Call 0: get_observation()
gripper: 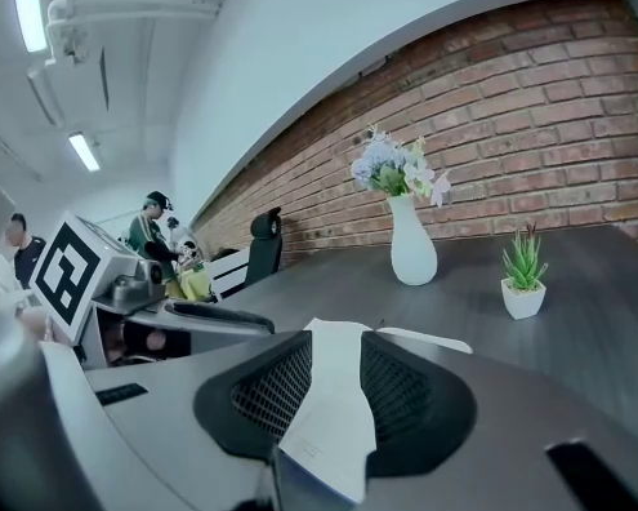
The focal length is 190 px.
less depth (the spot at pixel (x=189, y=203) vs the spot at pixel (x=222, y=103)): The spot at pixel (x=222, y=103)
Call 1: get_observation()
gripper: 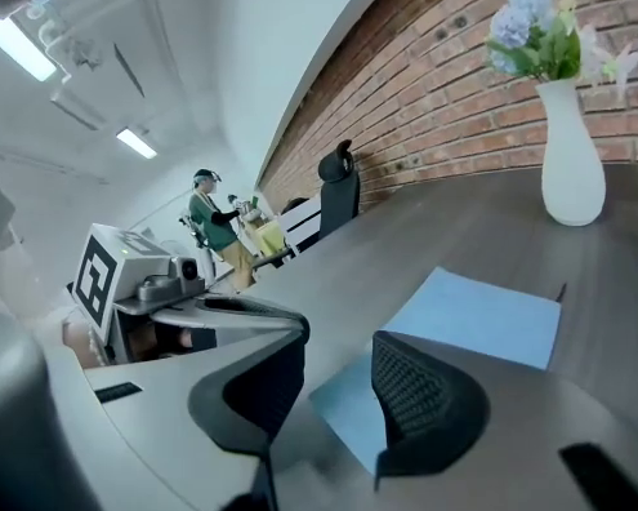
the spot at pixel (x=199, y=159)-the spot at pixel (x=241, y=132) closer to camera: The spot at pixel (x=241, y=132)
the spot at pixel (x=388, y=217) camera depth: 0.56 m
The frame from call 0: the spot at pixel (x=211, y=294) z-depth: 1.34 m
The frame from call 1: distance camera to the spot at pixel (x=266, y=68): 0.88 m
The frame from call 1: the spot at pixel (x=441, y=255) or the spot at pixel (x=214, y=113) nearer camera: The spot at pixel (x=441, y=255)
